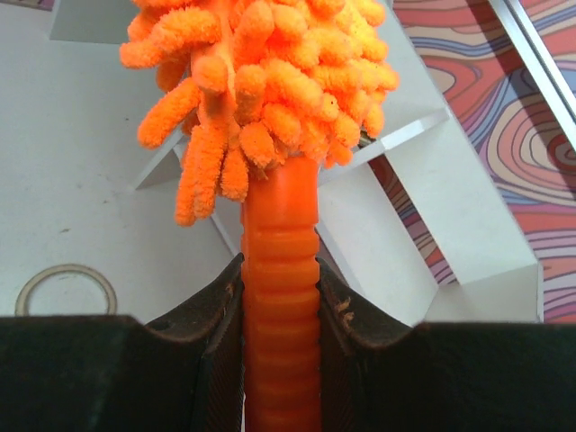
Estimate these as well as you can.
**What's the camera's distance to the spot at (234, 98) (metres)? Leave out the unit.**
0.098

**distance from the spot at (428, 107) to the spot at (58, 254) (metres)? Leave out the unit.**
0.433

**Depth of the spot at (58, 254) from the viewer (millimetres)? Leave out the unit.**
397

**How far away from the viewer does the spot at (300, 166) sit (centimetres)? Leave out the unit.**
10.7

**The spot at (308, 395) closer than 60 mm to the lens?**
No.

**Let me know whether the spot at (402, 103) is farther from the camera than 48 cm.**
No.

